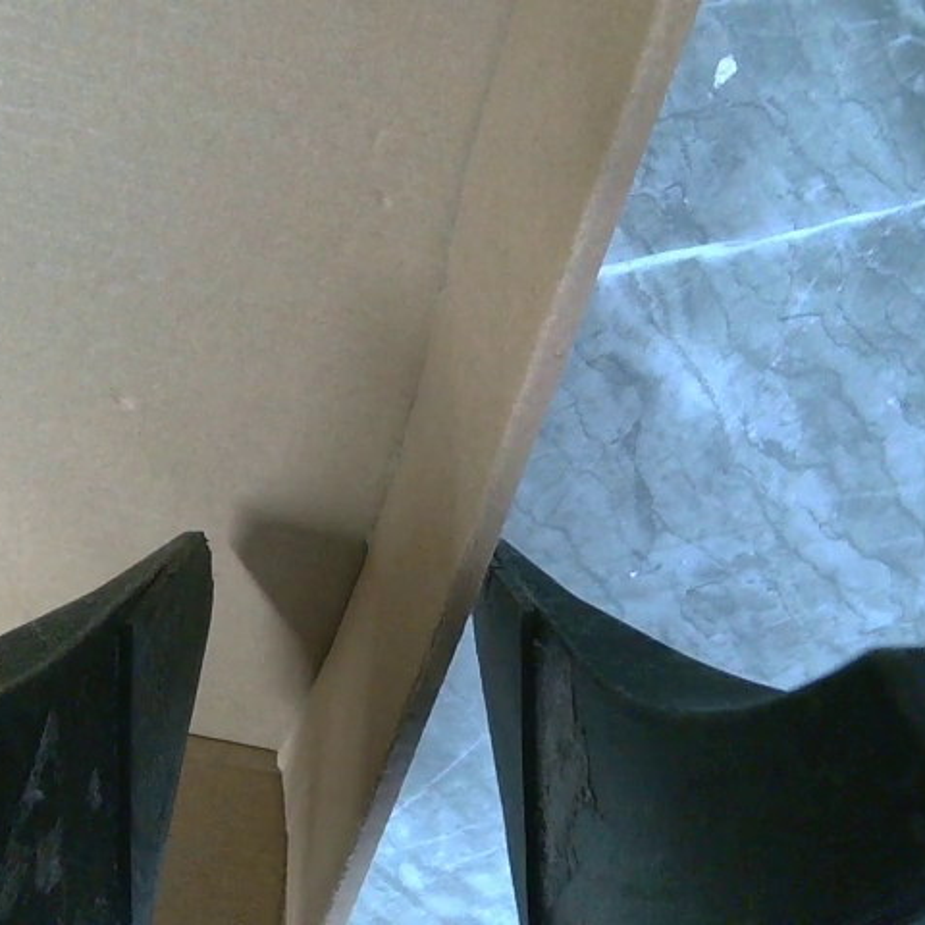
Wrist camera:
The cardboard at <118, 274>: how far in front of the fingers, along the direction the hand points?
37 millimeters.
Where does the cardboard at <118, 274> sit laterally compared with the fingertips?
Probably 46 millimeters left.
